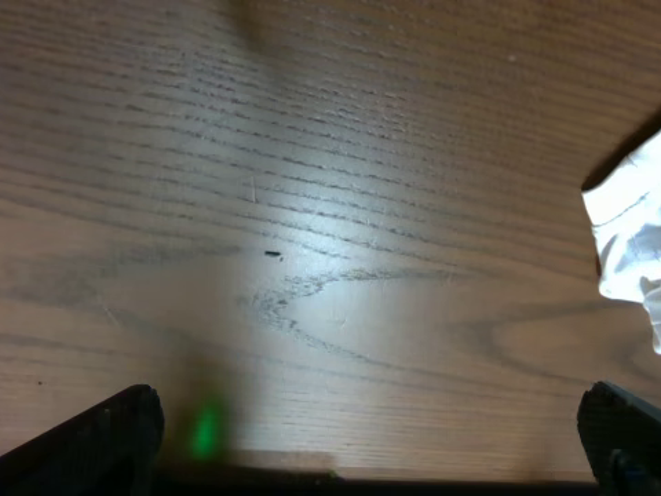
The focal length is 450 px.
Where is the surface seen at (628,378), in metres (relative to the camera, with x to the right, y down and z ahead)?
(0.191, 0.084, 0.268)

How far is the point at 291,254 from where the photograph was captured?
0.203m

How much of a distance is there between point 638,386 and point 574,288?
116mm

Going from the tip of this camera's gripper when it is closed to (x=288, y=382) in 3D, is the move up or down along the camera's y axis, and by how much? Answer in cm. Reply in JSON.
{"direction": "down", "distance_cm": 4.2}

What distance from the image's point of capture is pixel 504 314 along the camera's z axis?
0.755ft

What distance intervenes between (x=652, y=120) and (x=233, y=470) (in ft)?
1.037

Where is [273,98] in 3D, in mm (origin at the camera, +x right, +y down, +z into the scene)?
(-20, -53, 162)

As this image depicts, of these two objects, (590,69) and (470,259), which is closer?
(590,69)

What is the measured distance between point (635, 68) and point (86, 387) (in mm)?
300

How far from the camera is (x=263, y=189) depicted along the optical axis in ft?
0.603

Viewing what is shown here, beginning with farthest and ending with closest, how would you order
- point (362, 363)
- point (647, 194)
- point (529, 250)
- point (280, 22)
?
point (362, 363) > point (529, 250) > point (647, 194) > point (280, 22)

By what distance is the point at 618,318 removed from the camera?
0.235 meters

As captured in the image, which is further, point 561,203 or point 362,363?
point 362,363

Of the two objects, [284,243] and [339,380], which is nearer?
[284,243]

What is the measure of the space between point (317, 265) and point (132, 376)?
4.88 inches

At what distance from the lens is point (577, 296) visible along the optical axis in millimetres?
224

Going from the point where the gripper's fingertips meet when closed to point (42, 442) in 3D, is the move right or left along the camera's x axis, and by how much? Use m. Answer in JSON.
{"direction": "left", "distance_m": 0.051}

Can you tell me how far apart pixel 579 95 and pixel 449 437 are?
233 mm

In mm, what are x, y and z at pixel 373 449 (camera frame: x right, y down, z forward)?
(30, 138, 304)

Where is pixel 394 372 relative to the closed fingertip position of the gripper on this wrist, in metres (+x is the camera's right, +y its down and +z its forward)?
(0.029, 0.038, 0.160)

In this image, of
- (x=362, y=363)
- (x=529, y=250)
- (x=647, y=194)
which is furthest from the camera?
(x=362, y=363)

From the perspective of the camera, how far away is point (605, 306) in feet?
0.751

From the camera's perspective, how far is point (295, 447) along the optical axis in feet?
0.974

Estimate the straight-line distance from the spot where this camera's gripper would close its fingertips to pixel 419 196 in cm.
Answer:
11.1

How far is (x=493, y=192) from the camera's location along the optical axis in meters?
0.186

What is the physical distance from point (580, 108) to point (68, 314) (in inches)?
9.53

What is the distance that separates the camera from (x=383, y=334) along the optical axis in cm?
23.6
